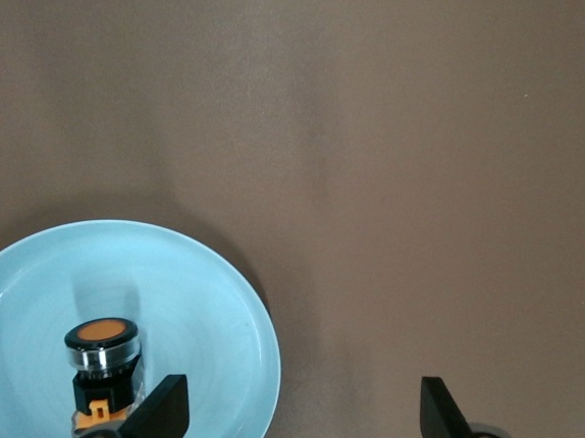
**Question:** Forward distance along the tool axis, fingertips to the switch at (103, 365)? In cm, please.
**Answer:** About 3.9cm

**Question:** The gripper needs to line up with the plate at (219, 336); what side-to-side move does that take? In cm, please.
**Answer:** Left: 5.9cm

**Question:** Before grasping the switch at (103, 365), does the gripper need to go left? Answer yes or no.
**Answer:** Yes

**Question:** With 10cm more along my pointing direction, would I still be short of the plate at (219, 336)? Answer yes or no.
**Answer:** No

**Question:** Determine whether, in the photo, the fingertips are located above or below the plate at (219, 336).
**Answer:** Below

